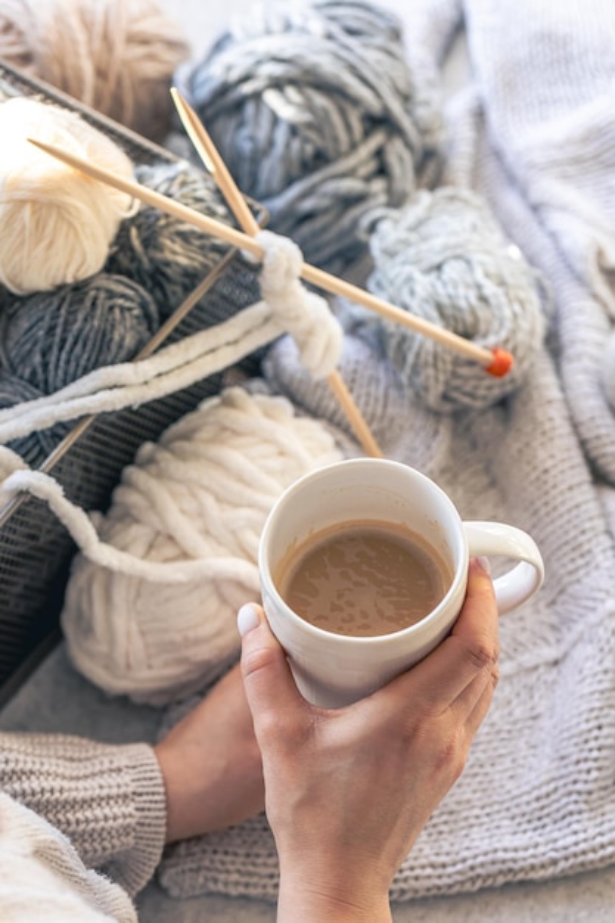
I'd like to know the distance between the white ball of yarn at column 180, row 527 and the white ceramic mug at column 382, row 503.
17.2 cm
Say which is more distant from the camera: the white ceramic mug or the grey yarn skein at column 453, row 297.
The grey yarn skein
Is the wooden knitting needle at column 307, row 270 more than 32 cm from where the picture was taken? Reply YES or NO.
YES
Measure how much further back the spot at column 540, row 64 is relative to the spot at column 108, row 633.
17.7 cm
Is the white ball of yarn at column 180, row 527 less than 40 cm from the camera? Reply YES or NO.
NO
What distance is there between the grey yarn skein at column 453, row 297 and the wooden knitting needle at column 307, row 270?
9.9 cm
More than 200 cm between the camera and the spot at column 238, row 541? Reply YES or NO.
NO
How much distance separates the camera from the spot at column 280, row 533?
56.6 cm
